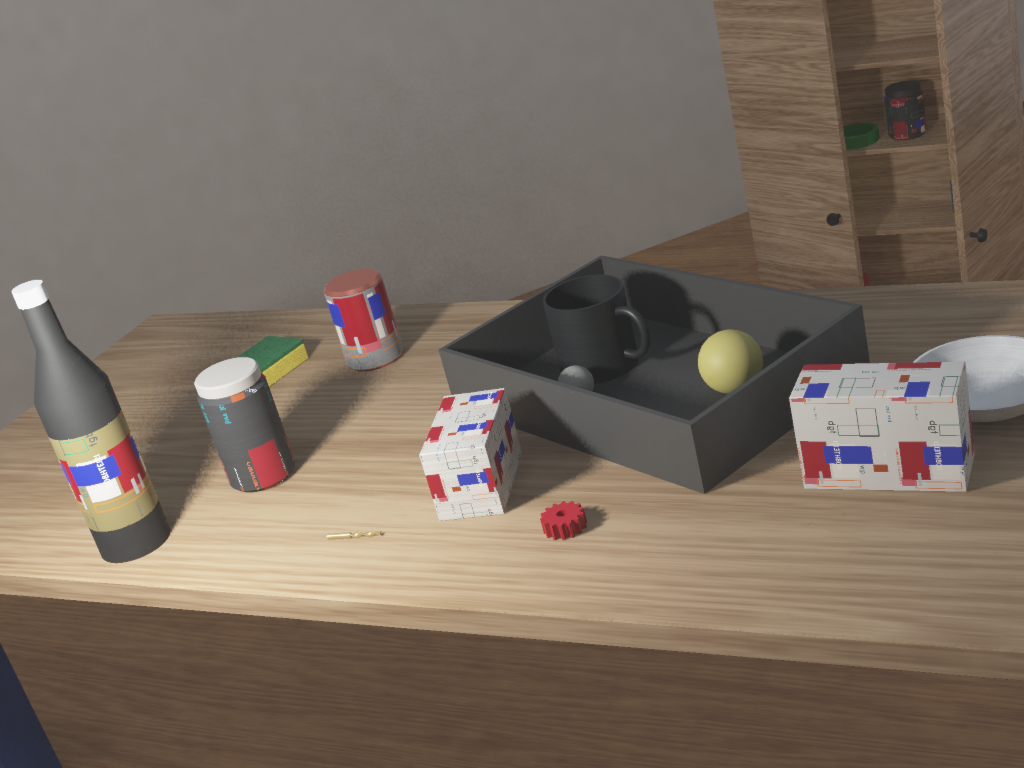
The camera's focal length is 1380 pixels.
<question>Where along the depth axis is the gear at column 563, row 520, counting from the camera in m?</question>
<answer>About 1.28 m.</answer>
<question>Order pixel column 592, row 252 and the bowl at column 988, row 373 by distance to the camera: which is closest?</question>
<answer>The bowl at column 988, row 373.</answer>
<question>Identify the one closer to the camera: pixel column 123, row 326 or the ball at column 729, row 360.</question>
<answer>The ball at column 729, row 360.</answer>
<question>From the bowl at column 988, row 373, how far is the ball at column 729, row 360 in m?</question>
<answer>About 0.25 m.</answer>
<question>Distance, pixel column 933, row 652 to the gear at column 563, row 520 in m?</question>
<answer>About 0.37 m.</answer>
<question>Is it more than 0.5 m from the camera to pixel column 933, row 652?</question>
<answer>Yes.</answer>
<question>What's the distance to pixel column 973, row 18 from the camera position in m?</question>
<answer>About 2.53 m.</answer>
